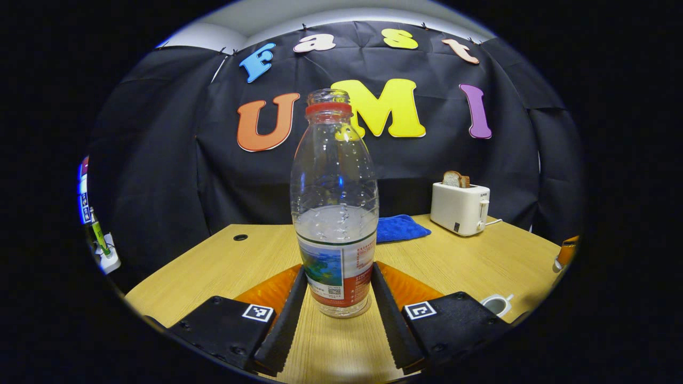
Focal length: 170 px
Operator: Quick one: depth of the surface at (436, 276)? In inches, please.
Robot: The surface at (436, 276) appears at a camera distance of 9.7 inches.
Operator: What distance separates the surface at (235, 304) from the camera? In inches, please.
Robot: The photo places the surface at (235, 304) at a depth of 2.4 inches.
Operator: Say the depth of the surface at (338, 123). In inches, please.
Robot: The surface at (338, 123) appears at a camera distance of 3.8 inches.
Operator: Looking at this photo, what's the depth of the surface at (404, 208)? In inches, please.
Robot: Seen from the camera, the surface at (404, 208) lies at a depth of 22.9 inches.
